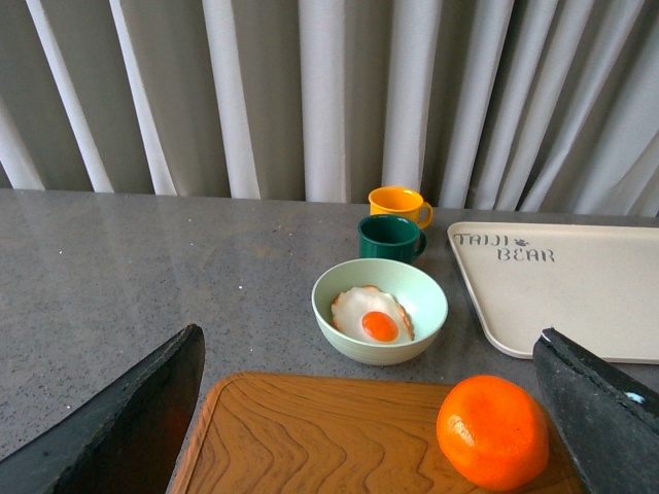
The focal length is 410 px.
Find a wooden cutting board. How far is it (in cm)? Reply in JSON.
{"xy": [273, 432], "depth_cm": 31.8}
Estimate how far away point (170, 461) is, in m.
0.085
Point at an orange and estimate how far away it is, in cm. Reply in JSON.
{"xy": [492, 434], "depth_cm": 26.3}
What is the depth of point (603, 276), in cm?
52.3
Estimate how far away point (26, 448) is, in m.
0.062
